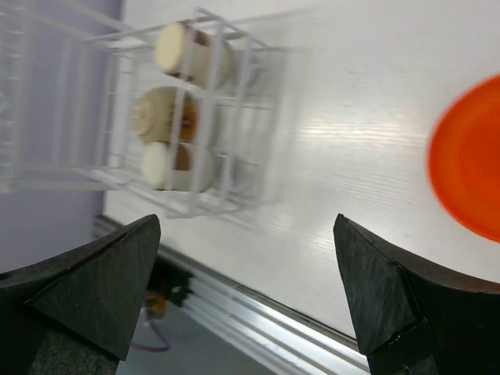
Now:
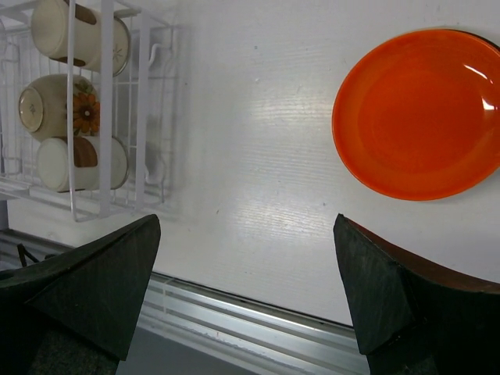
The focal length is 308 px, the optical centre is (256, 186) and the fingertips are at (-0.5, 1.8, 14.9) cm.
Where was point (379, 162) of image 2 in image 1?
[475, 199]
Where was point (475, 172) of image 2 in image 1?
out of view
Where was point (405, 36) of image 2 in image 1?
out of view
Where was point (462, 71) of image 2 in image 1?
out of view
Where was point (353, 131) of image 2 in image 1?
[449, 164]
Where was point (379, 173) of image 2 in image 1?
[474, 211]
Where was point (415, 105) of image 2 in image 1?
out of view
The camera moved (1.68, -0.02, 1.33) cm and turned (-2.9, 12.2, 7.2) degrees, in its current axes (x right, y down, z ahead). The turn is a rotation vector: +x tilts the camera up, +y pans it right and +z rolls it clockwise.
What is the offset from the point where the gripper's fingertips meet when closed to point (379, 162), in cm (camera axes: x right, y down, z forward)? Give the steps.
Match in image 1: (475, 199)
Lens distortion: small
Corrected for the turn = (475, 199) rotated by (2.9, -12.2, -7.2) degrees = (387, 162)
Disparity in x = 387 - 379 = 8 px, too small to triangulate
Depth by eye ≈ 30.8 cm
Right of the camera = (x - centre x) · depth / focal length = (379 - 256) · 30.8 / 308 = 12.3 cm
Down from the camera = (y - centre y) · depth / focal length = (162 - 186) · 30.8 / 308 = -2.4 cm
Offset = (right, down, depth) - fingertips = (12.3, -2.4, 30.8) - (-0.5, 1.8, 14.9) = (12.8, -4.2, 15.9) cm
Is that point where the fingertips would close? no
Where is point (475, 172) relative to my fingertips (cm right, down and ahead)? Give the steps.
Match in image 1: out of view, so can't triangulate
Depth by eye ≈ 26.3 cm
Right of the camera ≈ 19.0 cm
Down from the camera ≈ -1.2 cm
Offset = (right, down, depth) - fingertips = (19.0, -1.2, 26.3) - (-0.5, 1.8, 14.9) = (19.5, -3.0, 11.4) cm
Is that point where the fingertips would close? no
